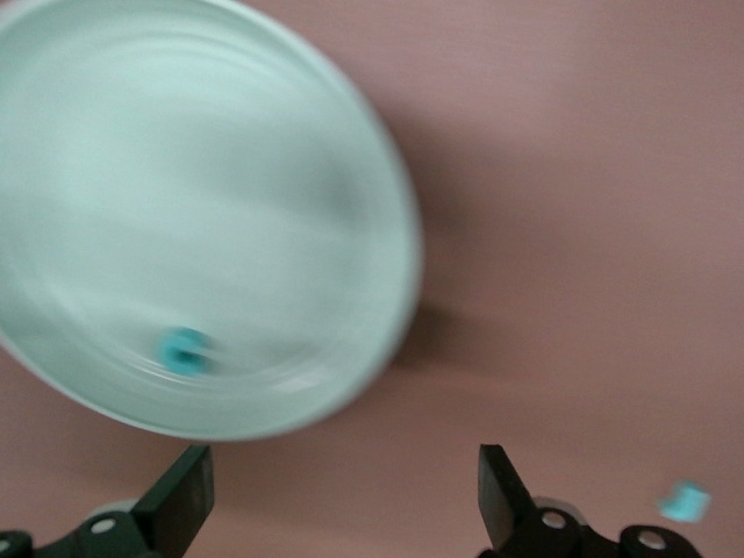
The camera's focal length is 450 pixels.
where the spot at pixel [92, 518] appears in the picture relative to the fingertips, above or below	below
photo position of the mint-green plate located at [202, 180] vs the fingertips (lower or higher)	higher
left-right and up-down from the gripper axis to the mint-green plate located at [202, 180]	left 2.6 inches, up 4.1 inches
